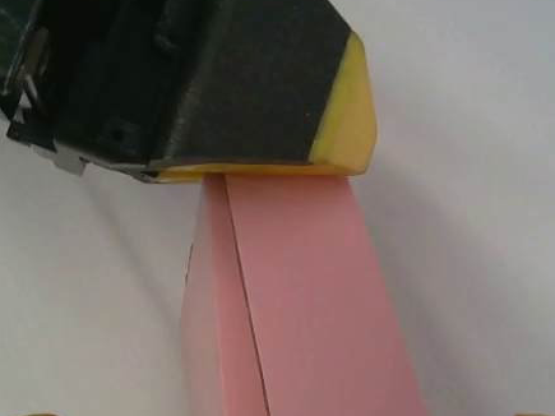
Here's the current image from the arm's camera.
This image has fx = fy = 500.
real distance the paper box seen at x=309, y=349 to the point at x=392, y=347 - 19 mm
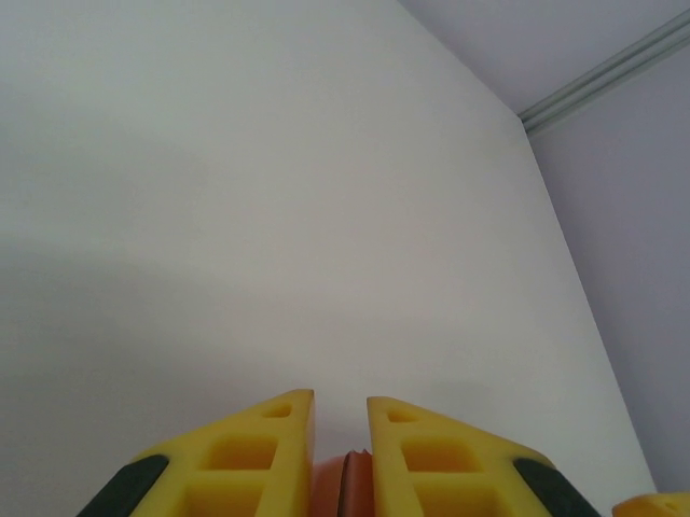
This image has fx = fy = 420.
real distance the point at x=258, y=463 to the point at x=72, y=55 - 191 mm
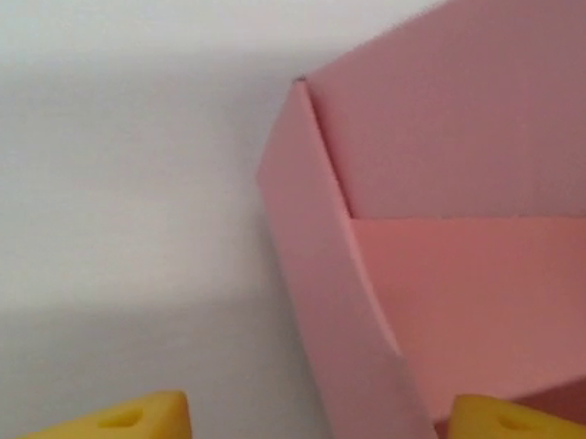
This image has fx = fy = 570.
real distance the point at x=128, y=366 to the paper box seen at x=514, y=285 - 125 mm
